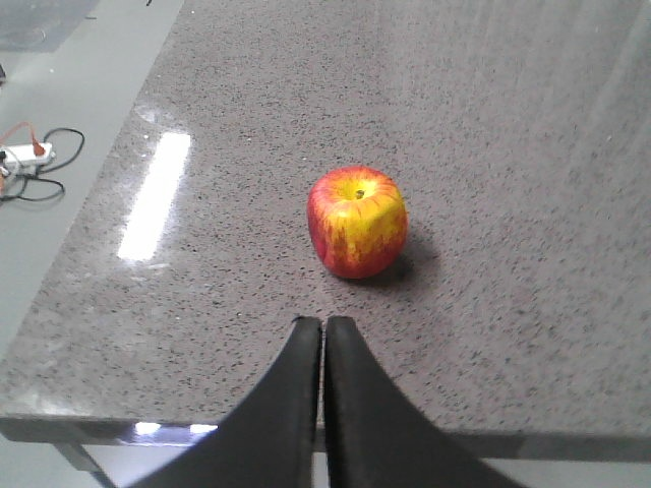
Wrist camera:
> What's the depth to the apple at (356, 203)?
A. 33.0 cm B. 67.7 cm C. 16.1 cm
A
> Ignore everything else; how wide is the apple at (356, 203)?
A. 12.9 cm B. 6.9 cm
B
